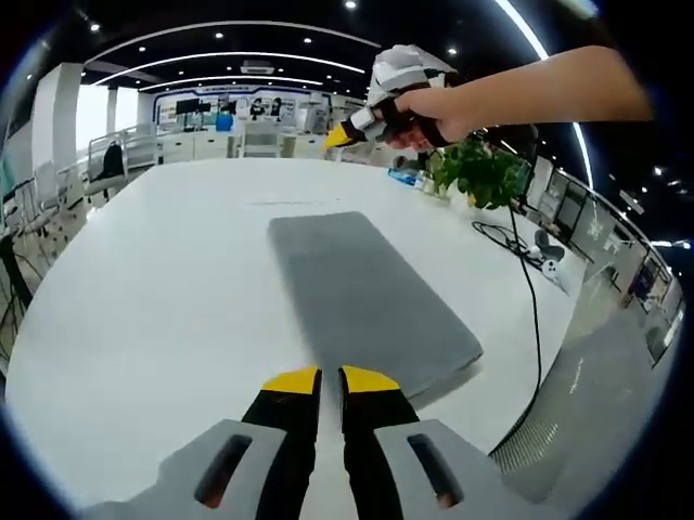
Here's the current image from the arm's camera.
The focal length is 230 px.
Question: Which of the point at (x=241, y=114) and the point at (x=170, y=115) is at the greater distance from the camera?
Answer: point at (x=170, y=115)

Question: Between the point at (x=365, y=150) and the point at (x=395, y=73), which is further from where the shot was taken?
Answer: point at (x=365, y=150)

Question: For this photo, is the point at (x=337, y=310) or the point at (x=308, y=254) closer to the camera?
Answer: point at (x=337, y=310)

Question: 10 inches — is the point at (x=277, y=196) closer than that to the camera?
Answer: No

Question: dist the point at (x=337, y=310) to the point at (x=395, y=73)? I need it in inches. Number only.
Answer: 12.6

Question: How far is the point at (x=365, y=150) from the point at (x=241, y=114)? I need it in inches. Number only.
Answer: 74.7

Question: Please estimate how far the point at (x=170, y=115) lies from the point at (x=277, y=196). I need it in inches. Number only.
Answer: 240.5

